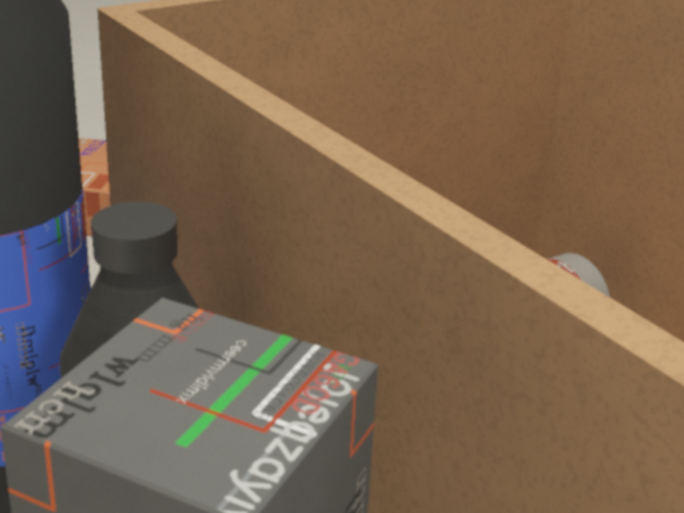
### I'd like the distance from the camera to the spot at pixel [315, 350]. Report lengths in centimeters.
26.3 centimetres or so.

### depth check: the spot at pixel [91, 385] beyond the spot at pixel [15, 270]?
No.

### Out of the spot at pixel [557, 86] and the spot at pixel [362, 434], which one is the farther away?
The spot at pixel [557, 86] is deeper.

### What depth does the camera see the spot at pixel [219, 102] at (centimeters)?
Close to 38.4 centimetres.

